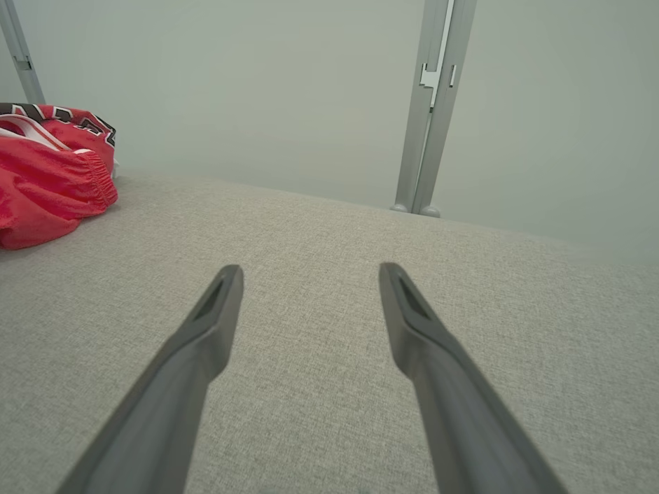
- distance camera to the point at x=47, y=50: 25.7 inches
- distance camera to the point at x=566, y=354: 8.7 inches
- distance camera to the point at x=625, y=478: 6.4 inches
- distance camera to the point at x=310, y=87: 22.6 inches
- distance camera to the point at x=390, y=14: 19.6 inches
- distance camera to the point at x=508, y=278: 11.1 inches
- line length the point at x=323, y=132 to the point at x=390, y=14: 7.9 inches
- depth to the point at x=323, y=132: 24.0 inches
